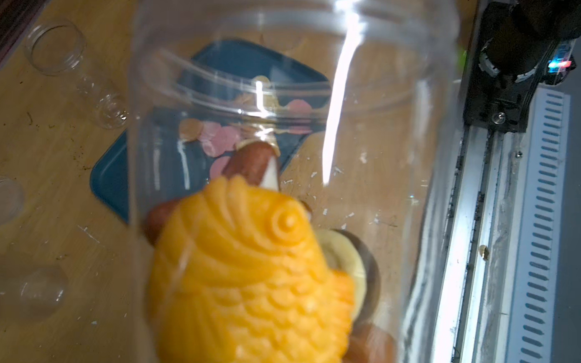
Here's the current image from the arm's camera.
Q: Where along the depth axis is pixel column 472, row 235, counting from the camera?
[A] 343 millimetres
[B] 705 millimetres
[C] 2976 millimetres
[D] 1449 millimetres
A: A
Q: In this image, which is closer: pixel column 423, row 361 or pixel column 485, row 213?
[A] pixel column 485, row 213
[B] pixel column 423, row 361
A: B
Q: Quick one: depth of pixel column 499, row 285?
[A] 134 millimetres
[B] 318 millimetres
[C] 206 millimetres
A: B
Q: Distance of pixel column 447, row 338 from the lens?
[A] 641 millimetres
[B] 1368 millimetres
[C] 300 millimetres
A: C
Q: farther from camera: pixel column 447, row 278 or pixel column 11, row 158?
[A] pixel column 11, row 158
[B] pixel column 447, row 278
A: A
